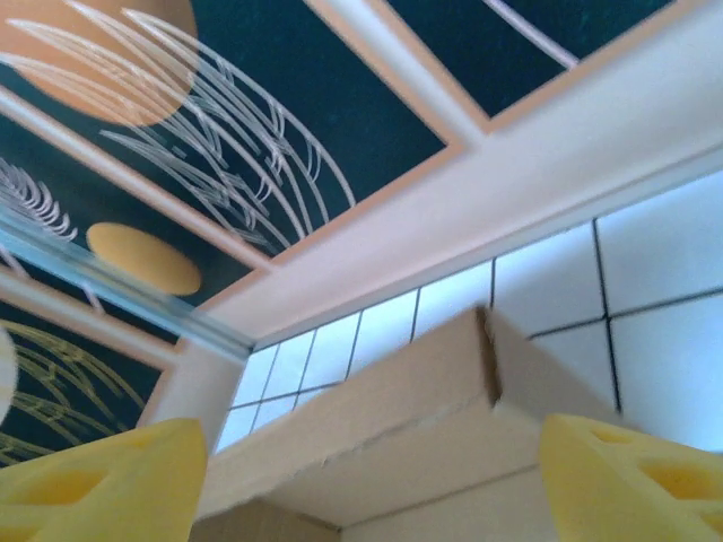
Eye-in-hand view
What's the additional depth of the surface at <114, 133> compared with the surface at <417, 34>, in cm? Digits only.
=> 14.9
Range to the surface at <569, 32>, in cm? Digits only.
=> 30.3
distance from camera to the surface at <54, 287>, in cm? Digits only.
=> 68.6
